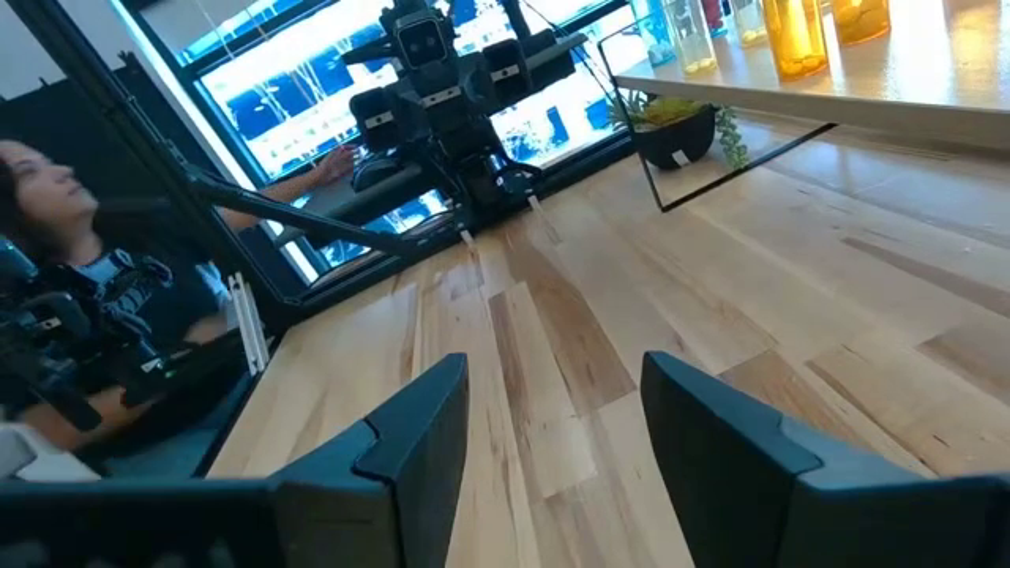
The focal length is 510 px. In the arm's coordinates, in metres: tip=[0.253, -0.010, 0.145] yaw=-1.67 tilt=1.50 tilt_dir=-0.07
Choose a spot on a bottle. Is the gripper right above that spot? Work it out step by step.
Bottle: pixel (794, 24)
Where the gripper would land: below the picture
Error right in the picture ≈ 0.139 m
Error up in the picture ≈ 0.174 m
Picture right, in the arm's axes = (cos(yaw), sin(yaw)) = (cos(-1.67), sin(-1.67)) = (-0.099, -0.995)
Picture up, in the arm's axes = (-sin(yaw), cos(yaw)) = (0.995, -0.099)
Move = error right × picture right + error up × picture up = 0.139 × (-0.099, -0.995) + 0.174 × (0.995, -0.099) = (0.159, -0.156) m
Goal = tip + move = (0.253, -0.010) + (0.159, -0.156) = (0.412, -0.166) m
Distance to move = √(0.159² + (-0.156)²) = 0.223 m
Lined up (within 0.02 m)? 0.223 ≥ 0.02, so no
